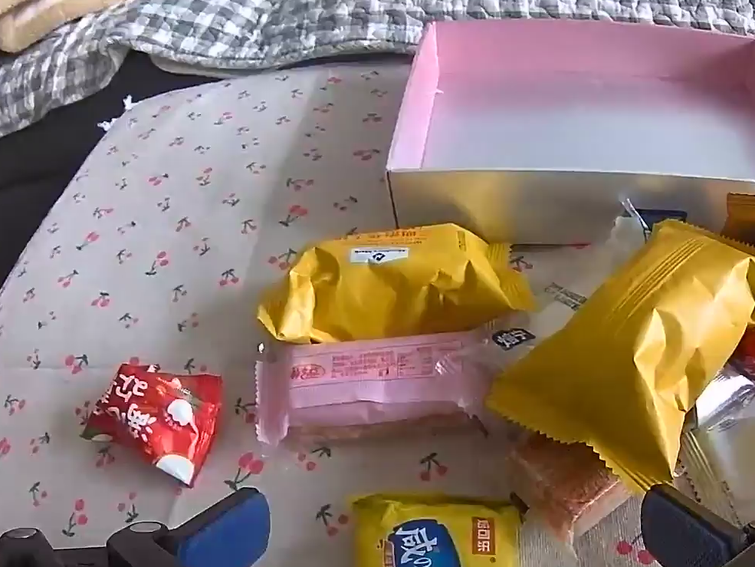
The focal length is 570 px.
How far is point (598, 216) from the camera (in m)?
0.26
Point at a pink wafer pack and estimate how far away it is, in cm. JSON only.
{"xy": [351, 390], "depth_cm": 21.1}
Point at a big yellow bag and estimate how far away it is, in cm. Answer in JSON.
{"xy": [432, 278], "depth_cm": 22.3}
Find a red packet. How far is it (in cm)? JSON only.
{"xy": [159, 413], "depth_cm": 20.9}
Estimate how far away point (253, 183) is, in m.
0.33
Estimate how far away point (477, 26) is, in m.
0.36
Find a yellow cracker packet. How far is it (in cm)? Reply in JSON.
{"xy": [615, 382], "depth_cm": 16.9}
